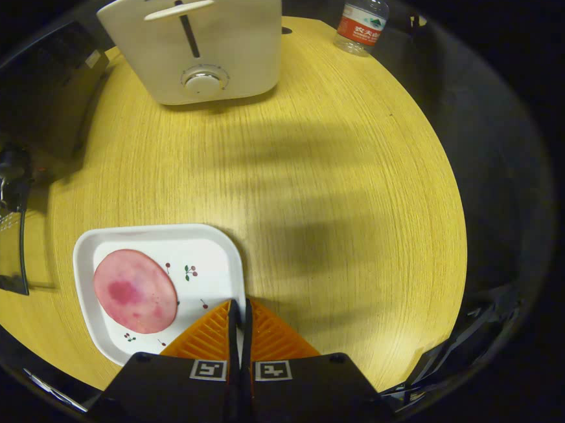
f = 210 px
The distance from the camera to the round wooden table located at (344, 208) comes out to 162 mm.
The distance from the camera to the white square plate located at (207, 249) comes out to 140 mm.
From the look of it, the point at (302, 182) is 162 mm from the camera.
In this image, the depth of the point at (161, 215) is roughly 142 mm.
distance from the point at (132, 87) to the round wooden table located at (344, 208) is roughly 294 mm
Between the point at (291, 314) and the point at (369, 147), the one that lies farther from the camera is the point at (369, 147).
